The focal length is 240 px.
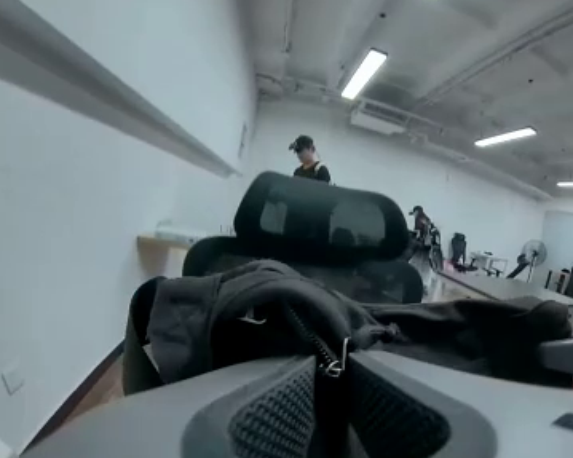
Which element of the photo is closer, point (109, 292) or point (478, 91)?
point (109, 292)

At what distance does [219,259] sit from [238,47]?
8.710ft

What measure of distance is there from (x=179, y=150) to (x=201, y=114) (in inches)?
13.44

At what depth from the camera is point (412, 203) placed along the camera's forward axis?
432.9 cm

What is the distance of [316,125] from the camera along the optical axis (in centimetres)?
414.8

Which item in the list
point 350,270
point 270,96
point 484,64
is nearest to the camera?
point 350,270

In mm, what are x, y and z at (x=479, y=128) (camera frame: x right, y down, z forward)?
(3841, -2114, 3737)

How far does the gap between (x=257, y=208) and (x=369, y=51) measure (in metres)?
2.50

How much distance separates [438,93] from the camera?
292.1cm

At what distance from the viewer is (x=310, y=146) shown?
7.118 feet

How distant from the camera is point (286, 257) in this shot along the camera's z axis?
47.4 cm

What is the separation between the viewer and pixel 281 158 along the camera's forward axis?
420.9cm

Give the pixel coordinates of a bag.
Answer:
(270, 300)

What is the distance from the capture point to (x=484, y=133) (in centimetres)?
370.5

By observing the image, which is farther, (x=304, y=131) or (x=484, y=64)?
(x=304, y=131)

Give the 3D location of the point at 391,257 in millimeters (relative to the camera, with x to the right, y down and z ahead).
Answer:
(224, 62, 478)

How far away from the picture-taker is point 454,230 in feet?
14.41

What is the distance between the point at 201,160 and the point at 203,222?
0.75 metres
